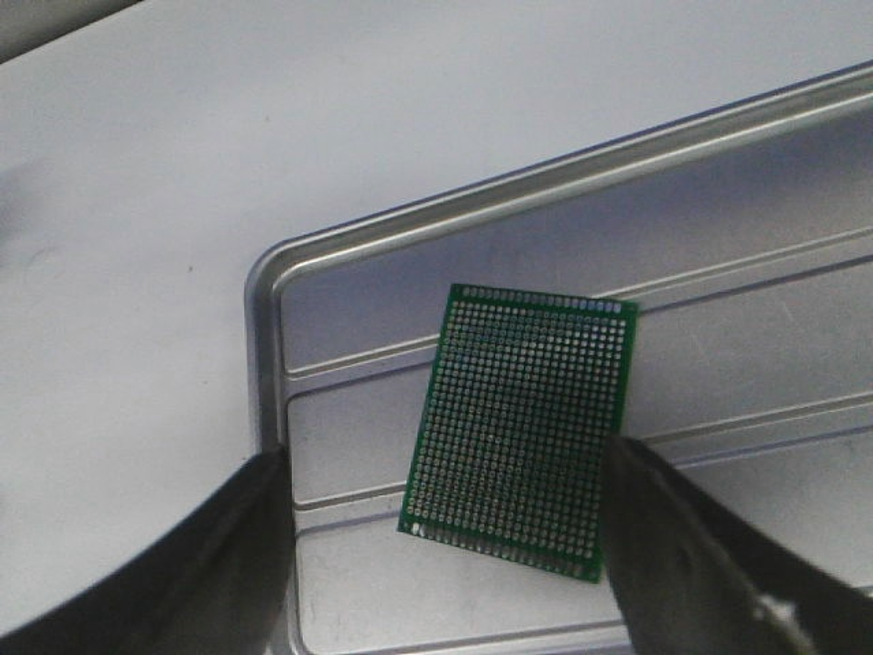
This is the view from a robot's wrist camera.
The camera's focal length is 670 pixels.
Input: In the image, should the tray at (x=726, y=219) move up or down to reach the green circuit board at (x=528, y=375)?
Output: down
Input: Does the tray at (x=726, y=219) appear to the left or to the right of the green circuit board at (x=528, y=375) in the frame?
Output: right
